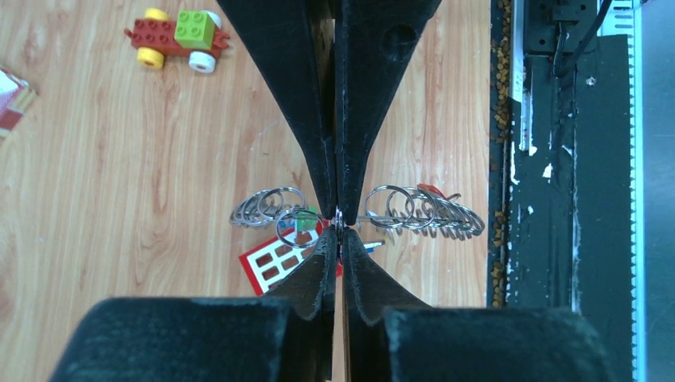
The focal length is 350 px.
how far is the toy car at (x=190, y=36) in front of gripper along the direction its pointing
27.2 centimeters
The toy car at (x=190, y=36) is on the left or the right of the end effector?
left
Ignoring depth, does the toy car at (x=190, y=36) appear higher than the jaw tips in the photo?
yes
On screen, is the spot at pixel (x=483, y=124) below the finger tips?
no
